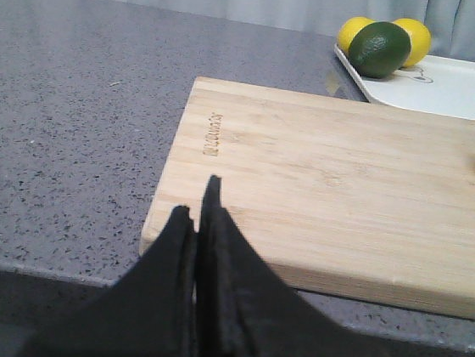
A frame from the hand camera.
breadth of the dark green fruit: 72 mm
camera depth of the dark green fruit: 502 mm
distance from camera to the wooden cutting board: 255 mm
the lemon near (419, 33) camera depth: 567 mm
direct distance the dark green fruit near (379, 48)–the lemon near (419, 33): 108 mm
